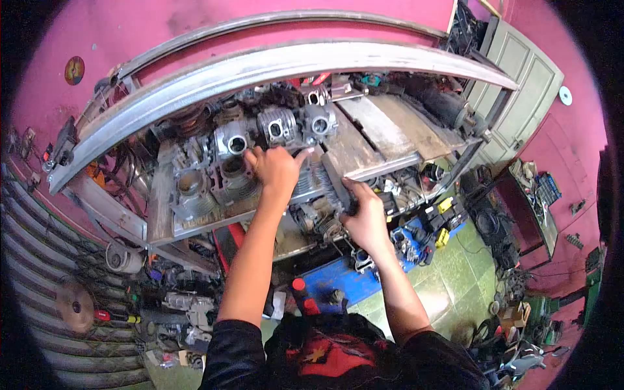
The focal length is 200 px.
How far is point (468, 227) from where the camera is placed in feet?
5.047

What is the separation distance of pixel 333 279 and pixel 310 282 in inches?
4.82

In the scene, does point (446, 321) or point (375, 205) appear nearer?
point (375, 205)

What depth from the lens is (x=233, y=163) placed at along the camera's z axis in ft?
1.666

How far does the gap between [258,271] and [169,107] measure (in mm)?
309

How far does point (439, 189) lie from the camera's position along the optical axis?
1174mm

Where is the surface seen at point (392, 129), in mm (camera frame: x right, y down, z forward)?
(331, -253, 690)

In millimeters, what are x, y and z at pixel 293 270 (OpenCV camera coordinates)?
(-95, 529, 1365)

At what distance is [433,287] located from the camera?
1263 mm

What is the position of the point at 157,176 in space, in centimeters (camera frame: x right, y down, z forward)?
(-53.5, -7.2, 57.5)

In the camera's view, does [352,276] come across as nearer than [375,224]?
No

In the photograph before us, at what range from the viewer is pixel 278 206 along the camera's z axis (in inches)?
15.22

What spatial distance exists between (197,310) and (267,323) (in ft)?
1.561

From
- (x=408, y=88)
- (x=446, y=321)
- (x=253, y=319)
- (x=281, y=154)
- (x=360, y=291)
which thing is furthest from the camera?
(x=446, y=321)

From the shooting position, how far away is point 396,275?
32.0cm

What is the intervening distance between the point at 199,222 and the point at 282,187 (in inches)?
11.20

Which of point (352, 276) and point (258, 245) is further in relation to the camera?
point (352, 276)

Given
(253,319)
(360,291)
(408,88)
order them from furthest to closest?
(360,291), (408,88), (253,319)

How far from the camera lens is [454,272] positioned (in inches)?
53.82

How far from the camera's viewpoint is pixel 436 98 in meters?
0.715

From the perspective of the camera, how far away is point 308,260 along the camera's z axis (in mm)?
1381

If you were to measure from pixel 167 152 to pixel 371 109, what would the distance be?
833 mm

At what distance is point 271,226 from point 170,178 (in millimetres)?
457
